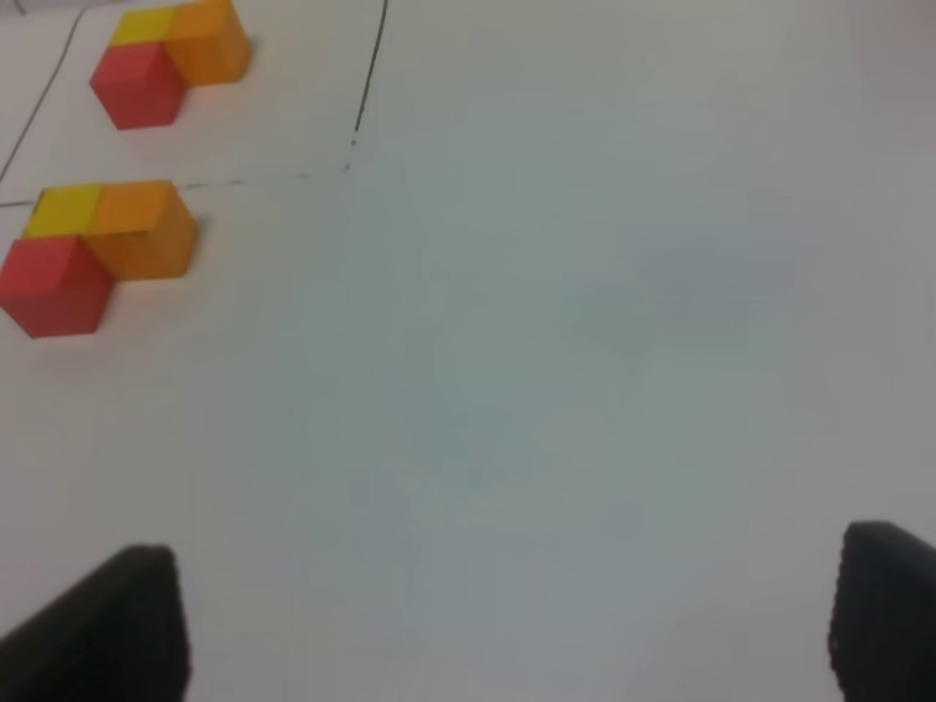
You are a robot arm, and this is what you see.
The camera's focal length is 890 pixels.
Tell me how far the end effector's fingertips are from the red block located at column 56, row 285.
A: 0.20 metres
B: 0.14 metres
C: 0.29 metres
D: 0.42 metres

D

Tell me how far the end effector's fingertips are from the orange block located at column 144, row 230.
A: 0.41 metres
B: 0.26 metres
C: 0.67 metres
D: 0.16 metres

A

